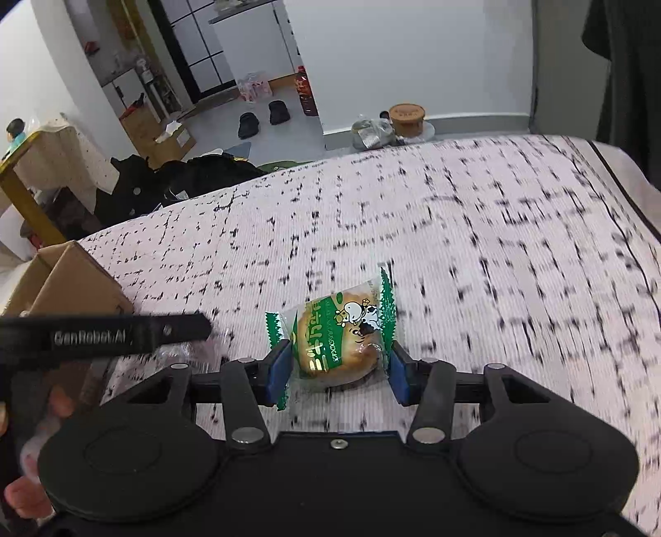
1. How long would a straight line from the bun wrapper @ (x=339, y=335) to pixel (x=583, y=265) be?
approx 17.1 cm
2. please estimate depth for pixel (x=386, y=407)
Close to 15.5 cm.
3. Find the depth of the bun wrapper @ (x=339, y=335).
13.7 cm.
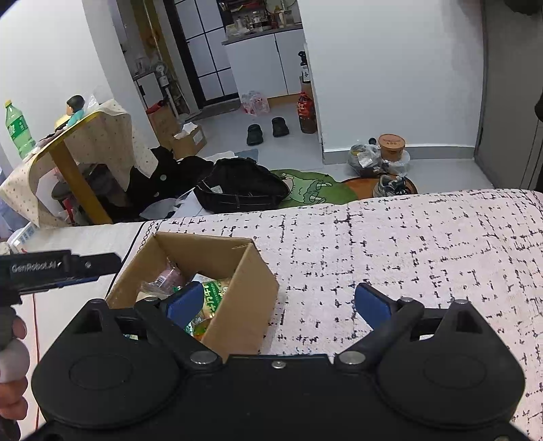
4. How long would a straight line from the round desk @ (x=78, y=142) to the green packet @ (x=212, y=293) be?
approx 117.5 cm
5. please estimate depth for the round desk @ (x=78, y=142)
Close to 88.2 cm.
6. Find the depth of pixel (x=120, y=282).
25.1 cm.
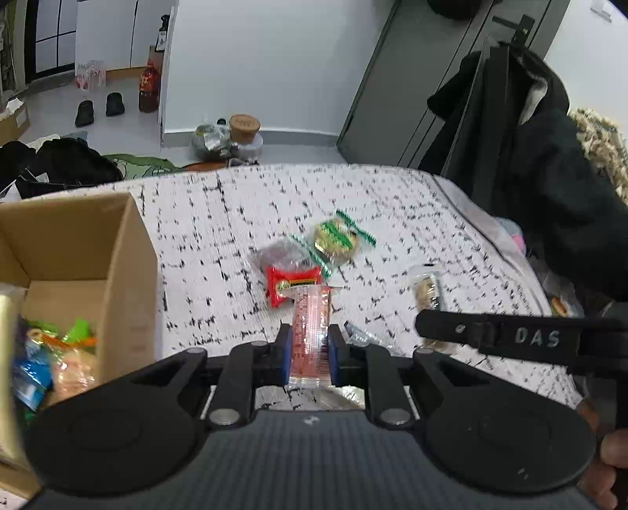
7. How long would a straight line from the orange-pink snack packet @ (x=310, y=326) to the open cardboard box @ (x=129, y=267) be?
approx 12.0 cm
8. please estimate depth for the dark coat @ (x=549, y=157)
Close to 34.7 cm.
9. Find the depth of the green-wrapped round cake @ (x=337, y=239).
31.6 cm.
